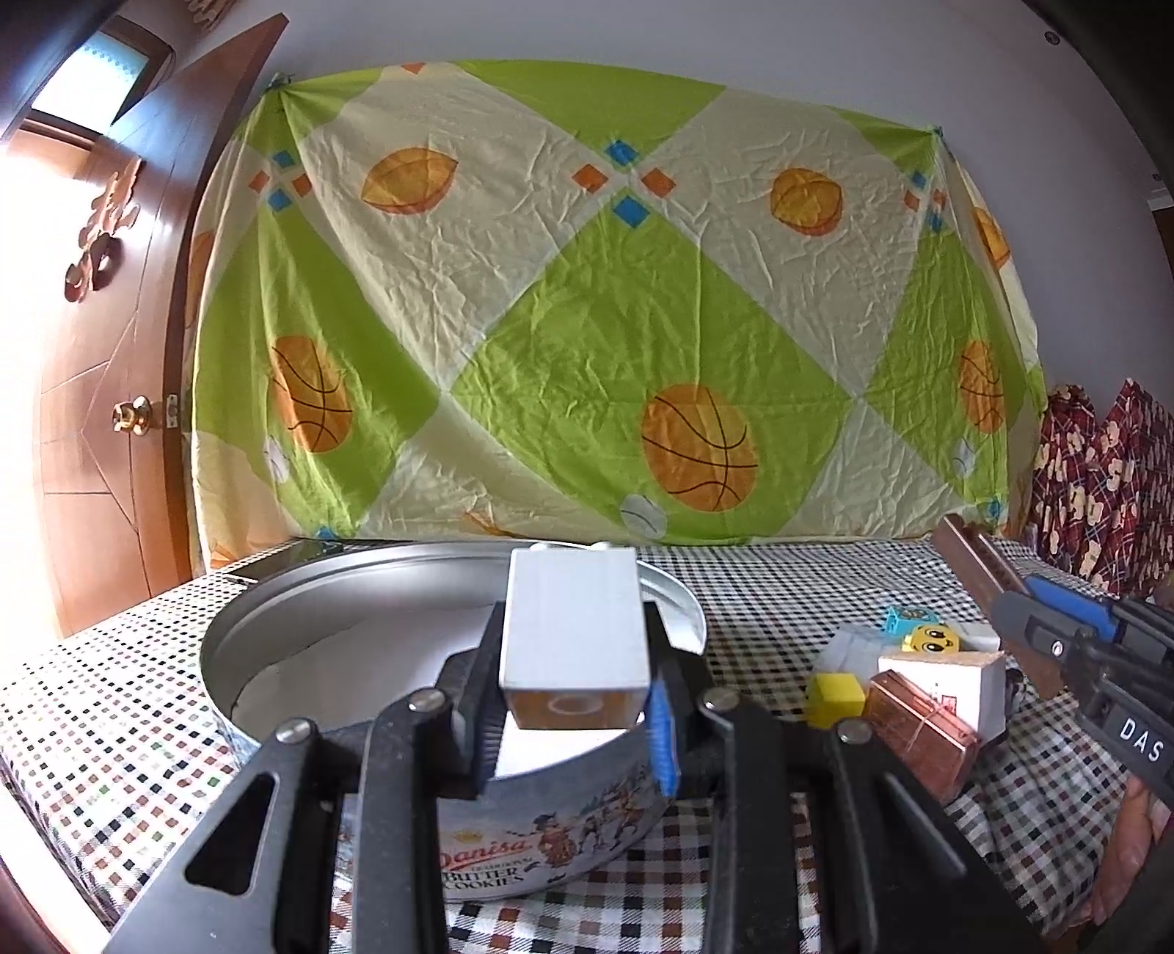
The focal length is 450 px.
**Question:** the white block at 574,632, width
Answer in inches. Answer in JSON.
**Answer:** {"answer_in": 1.2}

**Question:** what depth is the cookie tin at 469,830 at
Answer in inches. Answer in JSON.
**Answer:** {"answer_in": 3.9}

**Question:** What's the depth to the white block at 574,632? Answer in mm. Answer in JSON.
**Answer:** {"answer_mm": 94}

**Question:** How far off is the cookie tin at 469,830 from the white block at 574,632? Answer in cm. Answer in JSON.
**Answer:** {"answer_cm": 7.0}

